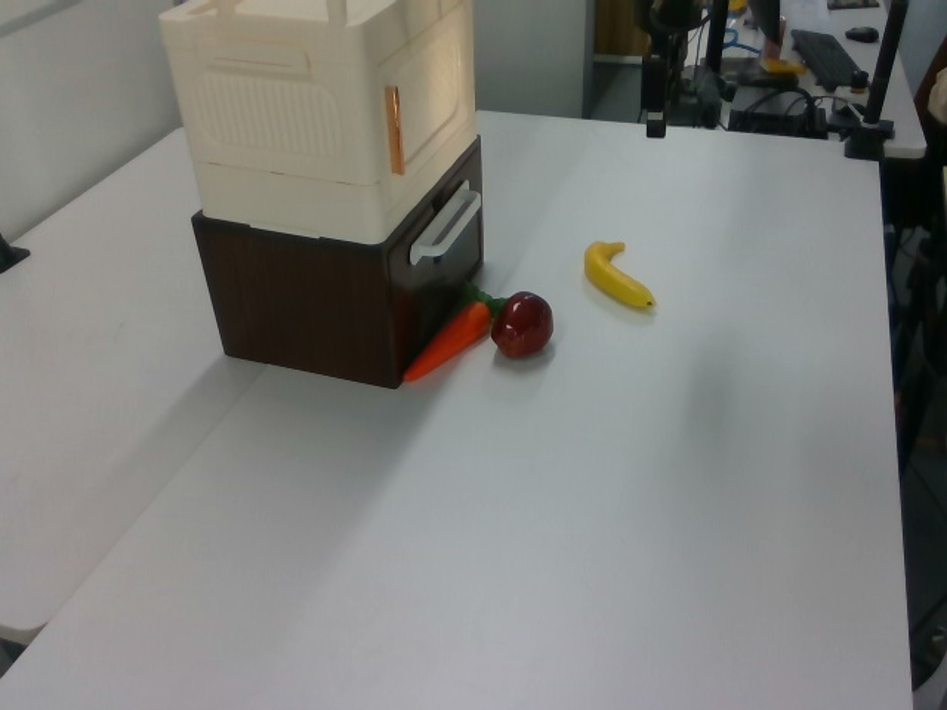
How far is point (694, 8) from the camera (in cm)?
96.1
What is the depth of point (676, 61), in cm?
100.0
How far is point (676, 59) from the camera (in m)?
1.000
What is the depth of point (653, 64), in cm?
96.8
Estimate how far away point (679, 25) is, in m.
0.967
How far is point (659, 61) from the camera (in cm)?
96.4
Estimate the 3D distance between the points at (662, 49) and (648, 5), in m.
0.050
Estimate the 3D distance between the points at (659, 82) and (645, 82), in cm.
1.4
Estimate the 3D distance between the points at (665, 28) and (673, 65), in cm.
4.6
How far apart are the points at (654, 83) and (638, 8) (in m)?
0.084
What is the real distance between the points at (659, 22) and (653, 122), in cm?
10.8
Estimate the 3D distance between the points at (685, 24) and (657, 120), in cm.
10.6
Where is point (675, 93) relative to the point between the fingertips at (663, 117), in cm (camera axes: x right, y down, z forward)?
1.9, -3.4, 2.0
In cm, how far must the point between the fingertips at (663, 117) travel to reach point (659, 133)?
5.4
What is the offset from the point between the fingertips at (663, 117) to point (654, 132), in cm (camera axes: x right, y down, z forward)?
-1.9, 2.8, -4.3
